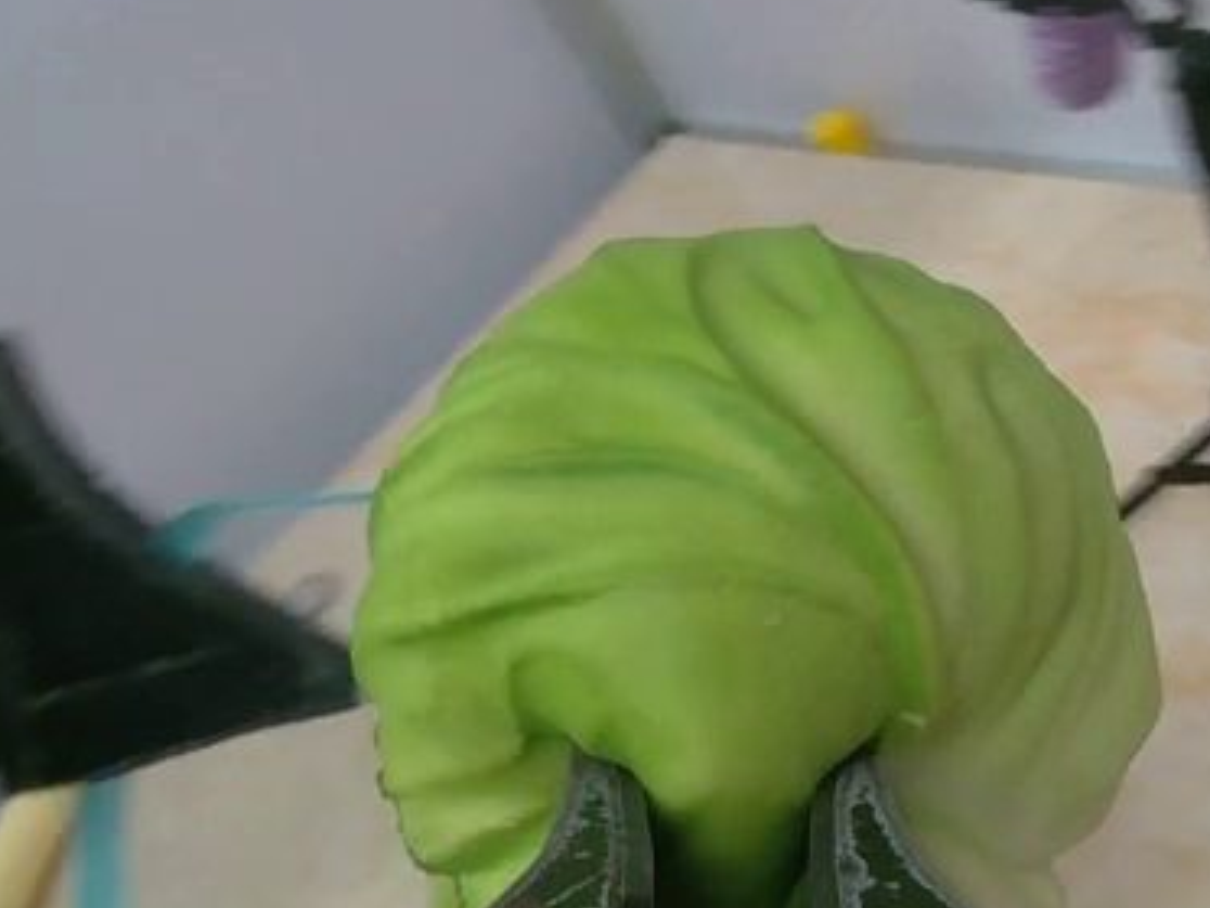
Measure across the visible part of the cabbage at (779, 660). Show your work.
Physical size ≈ 7.9 cm
Opposite edges: (433, 414), (1056, 857)
Apparent size = √((1056 - 433)² + (857 - 414)²) = 764 px
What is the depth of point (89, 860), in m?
0.736
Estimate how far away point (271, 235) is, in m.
0.875
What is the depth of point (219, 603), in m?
0.341
